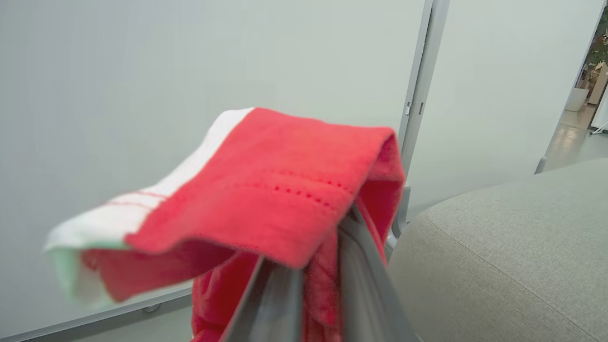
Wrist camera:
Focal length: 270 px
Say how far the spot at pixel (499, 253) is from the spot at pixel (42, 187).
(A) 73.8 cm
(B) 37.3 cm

A

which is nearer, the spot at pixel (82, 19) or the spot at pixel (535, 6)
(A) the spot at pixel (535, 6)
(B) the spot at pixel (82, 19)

B

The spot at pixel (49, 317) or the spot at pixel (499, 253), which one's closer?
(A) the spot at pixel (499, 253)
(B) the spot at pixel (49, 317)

A

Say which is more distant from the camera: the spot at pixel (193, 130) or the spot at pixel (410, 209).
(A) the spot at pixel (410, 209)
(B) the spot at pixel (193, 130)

A

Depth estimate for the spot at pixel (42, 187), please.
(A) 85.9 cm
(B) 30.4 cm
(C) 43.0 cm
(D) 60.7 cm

C

